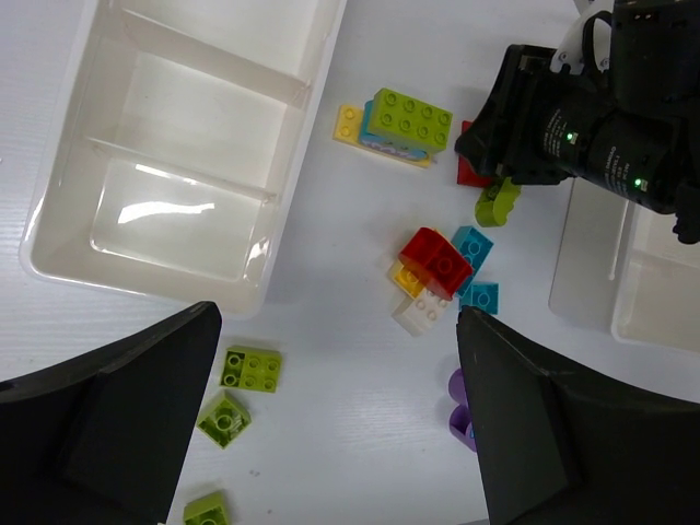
greater camera distance (the spot at pixel x=490, y=459, the spot at pixel x=580, y=275):
spot at pixel x=580, y=275
dist the spot at pixel x=490, y=459 to the spot at pixel x=538, y=287 (inches):
15.5
the spot at pixel x=454, y=366 observed depth (inches):
17.3
the spot at pixel x=441, y=129 distance from the spot at pixel x=454, y=366 (inches):
9.2
estimated depth of the spot at pixel x=415, y=313 (inches):
15.9
farther target (the spot at pixel x=441, y=129, the spot at pixel x=441, y=88):
spot at pixel x=441, y=88
